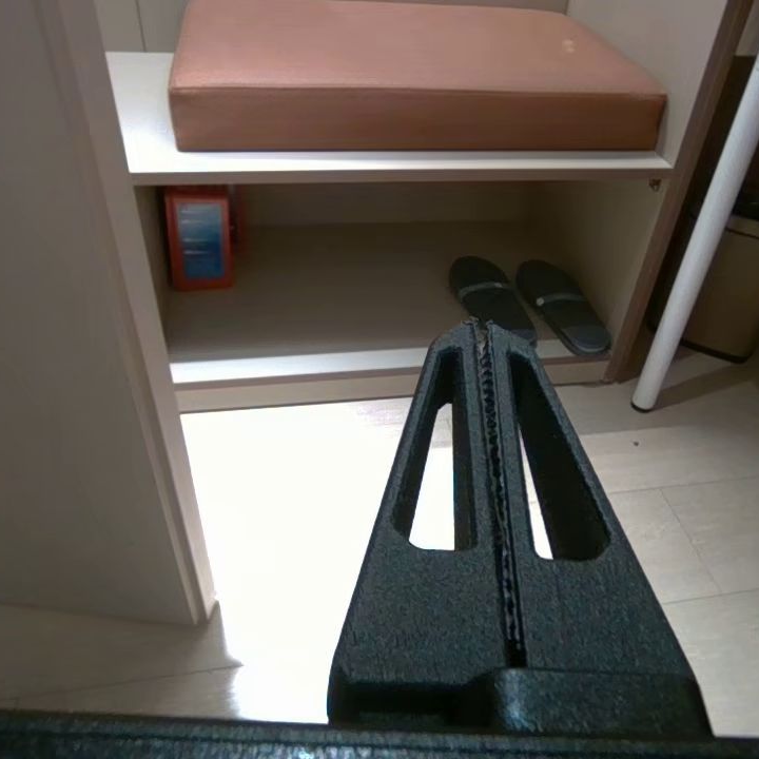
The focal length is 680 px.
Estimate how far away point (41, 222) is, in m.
0.50
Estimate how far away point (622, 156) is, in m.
1.02
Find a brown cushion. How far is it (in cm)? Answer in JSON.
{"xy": [305, 75], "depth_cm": 90.0}
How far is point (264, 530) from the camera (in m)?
0.99
